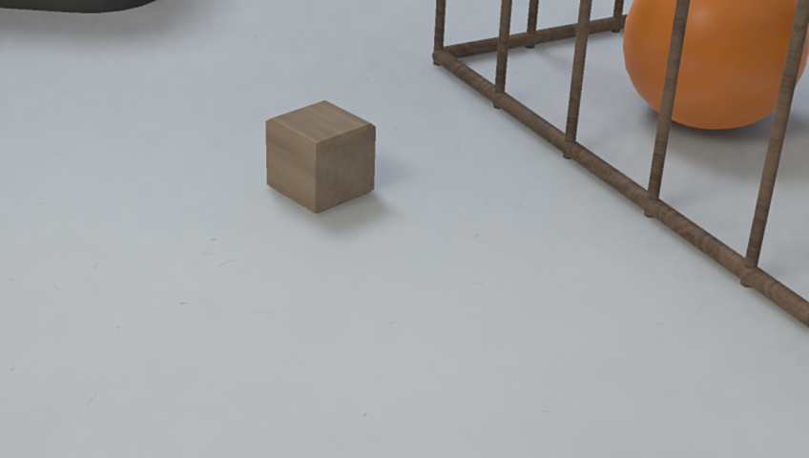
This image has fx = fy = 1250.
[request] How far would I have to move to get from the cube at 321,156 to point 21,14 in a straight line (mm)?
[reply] about 227 millimetres
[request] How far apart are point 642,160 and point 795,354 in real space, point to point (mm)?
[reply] about 122 millimetres
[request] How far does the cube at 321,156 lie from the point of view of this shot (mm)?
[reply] about 407 millimetres
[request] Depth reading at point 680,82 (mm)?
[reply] about 456 millimetres
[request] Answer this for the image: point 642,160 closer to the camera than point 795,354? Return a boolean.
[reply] false
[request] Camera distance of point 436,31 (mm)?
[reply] about 524 millimetres
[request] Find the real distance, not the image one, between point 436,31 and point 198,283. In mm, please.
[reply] about 192 millimetres
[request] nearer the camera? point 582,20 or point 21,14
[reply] point 582,20
